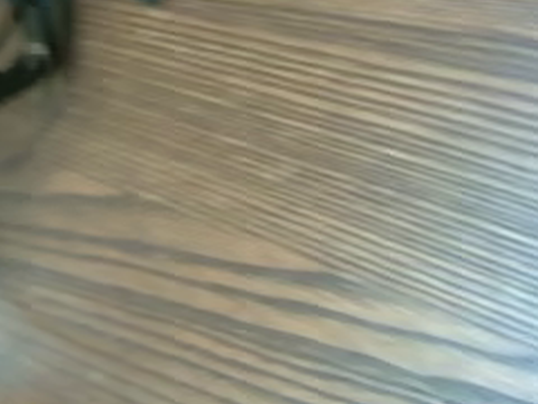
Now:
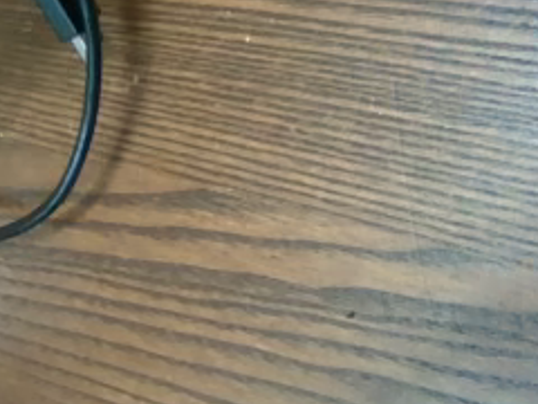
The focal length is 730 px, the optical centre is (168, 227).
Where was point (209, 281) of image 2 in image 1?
[322, 355]
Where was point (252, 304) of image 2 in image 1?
[359, 381]
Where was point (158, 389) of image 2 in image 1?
out of view
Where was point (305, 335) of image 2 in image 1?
out of view
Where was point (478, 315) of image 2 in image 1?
out of view
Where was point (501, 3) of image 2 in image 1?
out of view
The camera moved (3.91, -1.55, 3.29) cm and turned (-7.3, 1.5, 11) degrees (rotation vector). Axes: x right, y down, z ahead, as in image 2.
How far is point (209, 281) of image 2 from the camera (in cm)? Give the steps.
Match in image 1: (322, 355)
Lens distortion: small
Corrected for the turn = (322, 355) rotated by (7.3, -1.5, -11) degrees = (313, 232)
Parallax in x = 313 - 209 = 104 px
Pixels from centre = 313 - 168 = 145 px
Depth = (focal length × move right - pixels from centre × move ahead) / parallax = (730 × 3.91 - 145 × 3.29) / 104 = (2854.3 - 477.05) / 104 = 2377.25 / 104 = 22.9 cm
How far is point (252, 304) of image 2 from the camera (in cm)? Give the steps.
Match in image 1: (359, 381)
Lens distortion: small
Corrected for the turn = (359, 381) rotated by (7.3, -1.5, -11) degrees = (353, 249)
Parallax in x = 353 - 252 = 101 px
Pixels from centre = 353 - 168 = 185 px
Depth = (focal length × move right - pixels from centre × move ahead) / parallax = (730 × 3.91 - 185 × 3.29) / 101 = (2854.3 - 608.65) / 101 = 2245.65 / 101 = 22.2 cm
